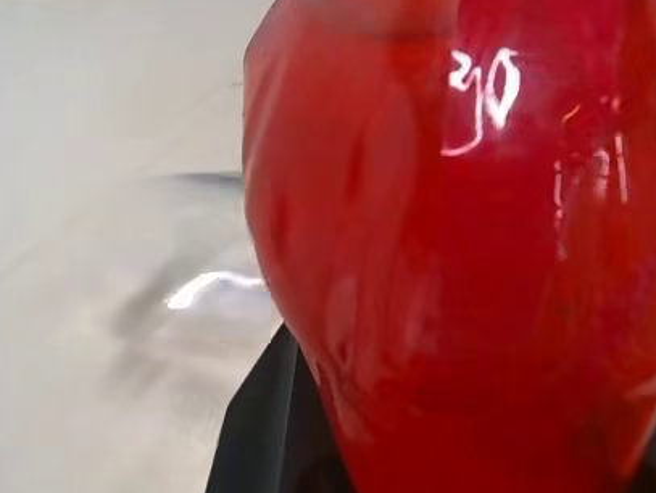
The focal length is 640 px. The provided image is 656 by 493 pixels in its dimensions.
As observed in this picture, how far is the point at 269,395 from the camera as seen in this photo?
0.07m

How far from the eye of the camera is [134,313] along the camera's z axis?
0.24 m

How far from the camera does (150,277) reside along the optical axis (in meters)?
0.26

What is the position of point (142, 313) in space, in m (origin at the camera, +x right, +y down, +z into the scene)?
(-0.068, 0.024, 0.241)

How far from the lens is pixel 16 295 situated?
10.04 inches

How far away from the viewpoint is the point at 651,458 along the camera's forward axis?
0.200 ft

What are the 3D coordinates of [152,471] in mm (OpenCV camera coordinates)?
(-51, 65, 191)

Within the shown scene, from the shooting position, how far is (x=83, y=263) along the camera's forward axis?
0.27 metres

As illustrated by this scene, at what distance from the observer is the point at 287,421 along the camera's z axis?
0.06m

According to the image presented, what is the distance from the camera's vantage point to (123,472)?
19.1 centimetres

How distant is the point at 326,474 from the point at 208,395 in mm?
154

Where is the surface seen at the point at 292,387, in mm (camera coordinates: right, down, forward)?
(-4, 15, 67)

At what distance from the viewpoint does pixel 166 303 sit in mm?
243
